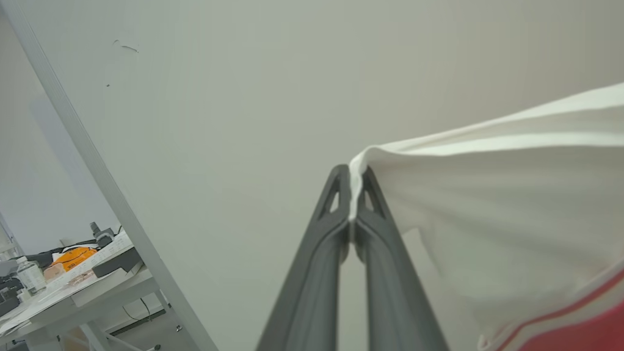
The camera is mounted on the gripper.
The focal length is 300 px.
Relative to the camera, the point at 344,0 sits at a depth of 0.28 m.
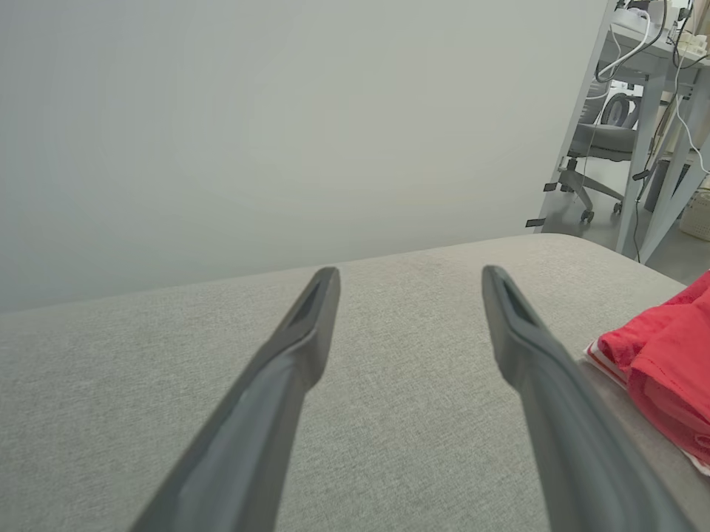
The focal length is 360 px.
Relative to the camera, the plain pale wall at 219,111 sits at a depth of 0.50 m.
